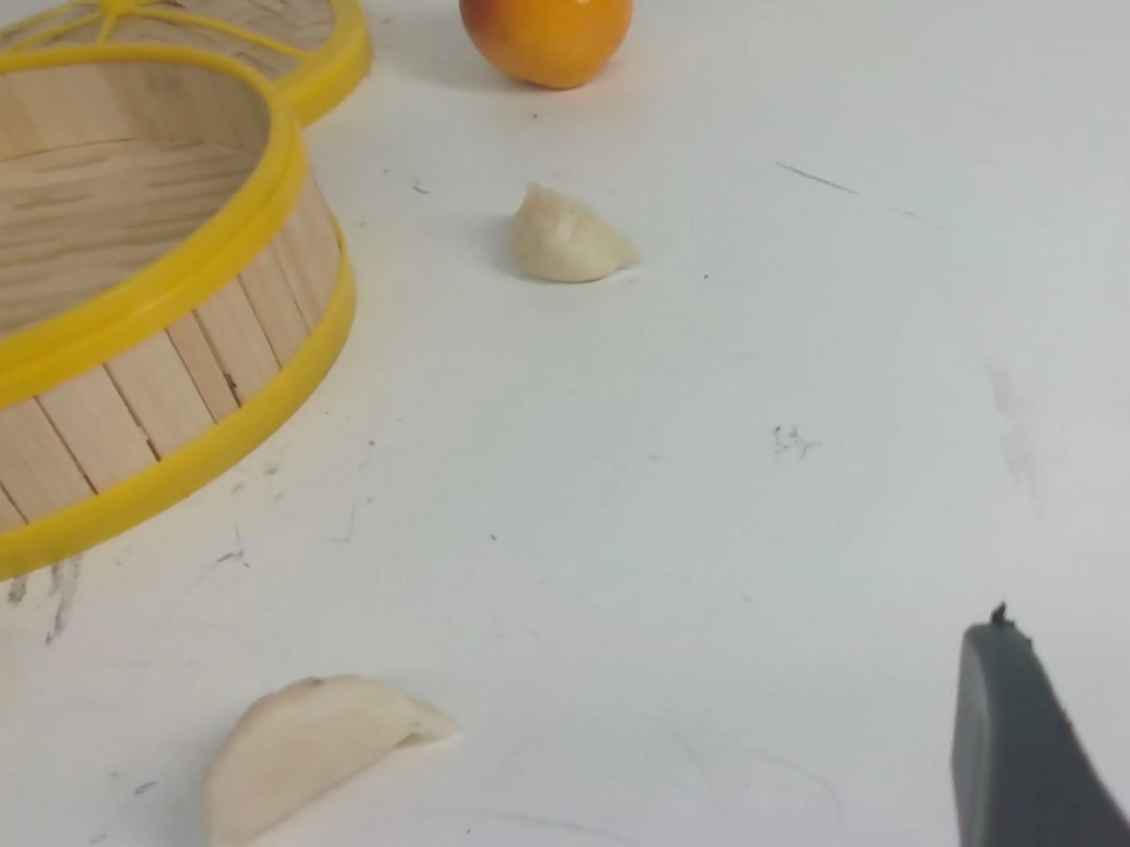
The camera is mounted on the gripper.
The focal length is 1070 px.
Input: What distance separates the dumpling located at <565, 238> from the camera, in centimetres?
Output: 37.7 centimetres
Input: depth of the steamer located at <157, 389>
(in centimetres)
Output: 30.2 centimetres
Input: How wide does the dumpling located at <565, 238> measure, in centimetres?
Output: 2.9 centimetres
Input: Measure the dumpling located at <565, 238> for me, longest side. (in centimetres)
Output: 4.7 centimetres
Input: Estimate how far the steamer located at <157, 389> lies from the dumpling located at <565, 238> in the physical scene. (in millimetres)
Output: 142 millimetres
